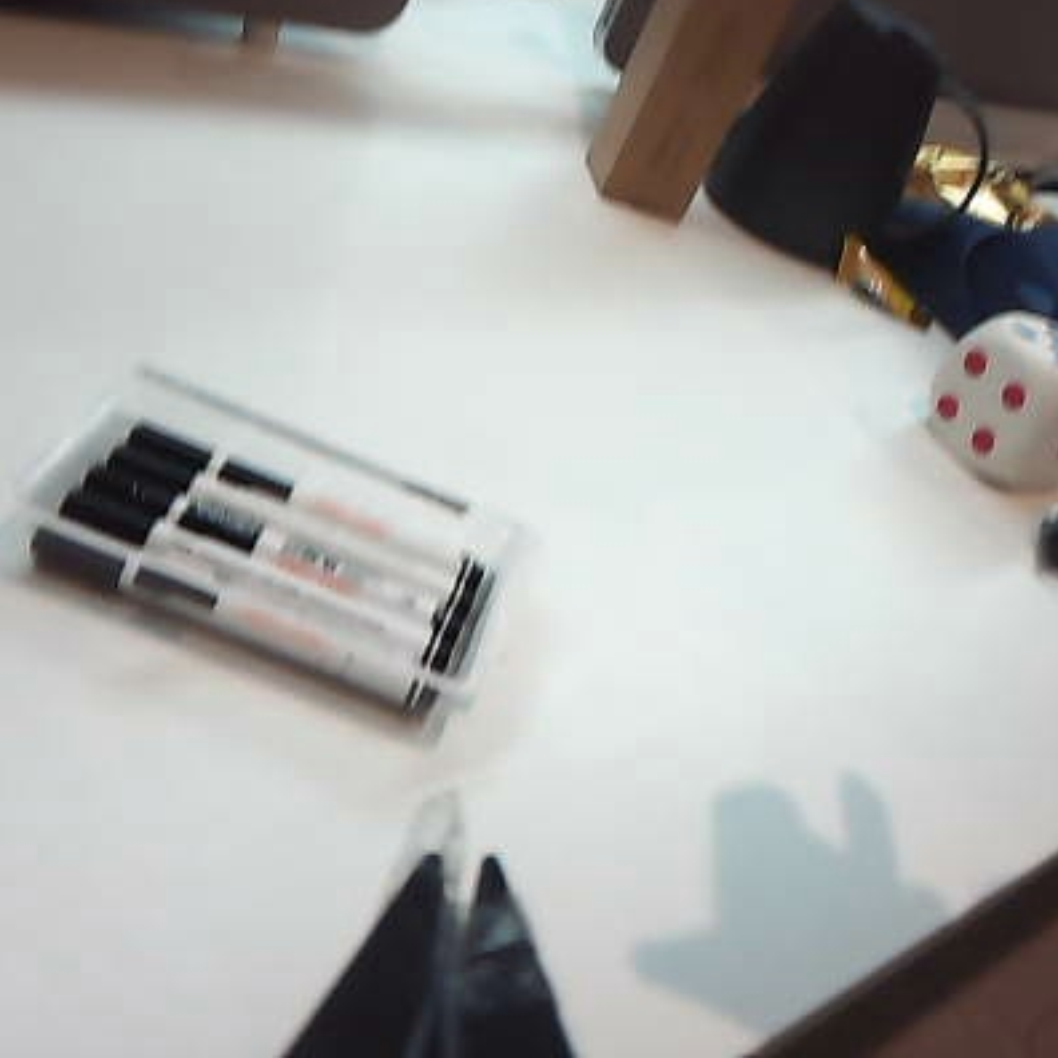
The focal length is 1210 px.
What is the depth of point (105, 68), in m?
0.723
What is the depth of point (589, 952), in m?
0.370
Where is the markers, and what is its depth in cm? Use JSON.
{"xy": [260, 546], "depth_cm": 43.0}
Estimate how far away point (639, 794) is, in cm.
42.8
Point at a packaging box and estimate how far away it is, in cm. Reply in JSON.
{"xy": [97, 476], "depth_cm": 42.8}
